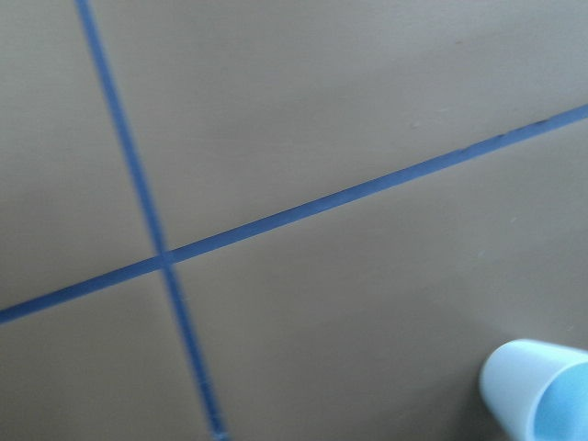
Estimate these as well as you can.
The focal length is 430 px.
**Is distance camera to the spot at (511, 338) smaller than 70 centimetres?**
yes

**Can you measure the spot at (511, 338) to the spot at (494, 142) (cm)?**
14.6 centimetres

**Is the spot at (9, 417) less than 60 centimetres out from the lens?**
yes

